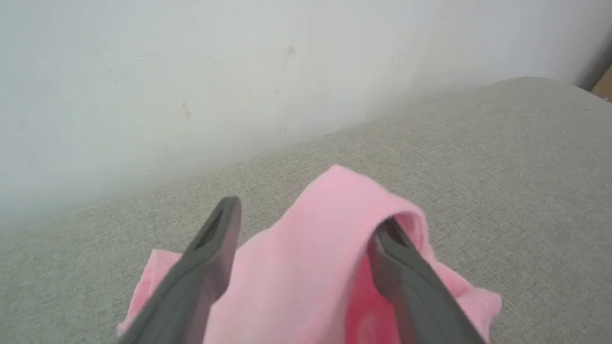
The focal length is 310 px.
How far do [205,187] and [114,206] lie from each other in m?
0.07

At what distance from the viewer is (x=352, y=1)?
32.8 cm

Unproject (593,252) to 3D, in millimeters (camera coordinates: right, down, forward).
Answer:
(213, 60, 223)

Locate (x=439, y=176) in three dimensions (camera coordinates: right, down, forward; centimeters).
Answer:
(12.0, 0.4, 28.0)

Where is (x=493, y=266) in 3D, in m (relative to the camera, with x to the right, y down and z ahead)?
(0.127, 0.064, 0.211)

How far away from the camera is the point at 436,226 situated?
23.5 cm

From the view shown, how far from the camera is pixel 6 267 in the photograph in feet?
0.68

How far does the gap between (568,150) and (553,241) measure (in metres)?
0.15

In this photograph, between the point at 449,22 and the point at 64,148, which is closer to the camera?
the point at 64,148

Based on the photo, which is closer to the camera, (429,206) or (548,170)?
(429,206)

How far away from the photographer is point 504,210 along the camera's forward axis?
250 millimetres

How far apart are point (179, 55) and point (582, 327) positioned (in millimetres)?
368

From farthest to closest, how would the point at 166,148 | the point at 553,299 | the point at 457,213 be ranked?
the point at 166,148
the point at 457,213
the point at 553,299

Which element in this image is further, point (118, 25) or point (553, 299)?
point (118, 25)

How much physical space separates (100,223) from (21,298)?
0.210 ft

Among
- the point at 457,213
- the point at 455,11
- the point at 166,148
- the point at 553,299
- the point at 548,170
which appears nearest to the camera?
the point at 553,299

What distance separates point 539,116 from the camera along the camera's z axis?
37.7 cm

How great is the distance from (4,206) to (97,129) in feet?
0.44

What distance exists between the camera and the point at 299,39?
1.096 feet

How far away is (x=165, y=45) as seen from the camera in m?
0.28

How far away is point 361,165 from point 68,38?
0.27 meters

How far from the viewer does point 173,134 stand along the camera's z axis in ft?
1.15

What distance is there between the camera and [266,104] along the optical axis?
37.5 cm
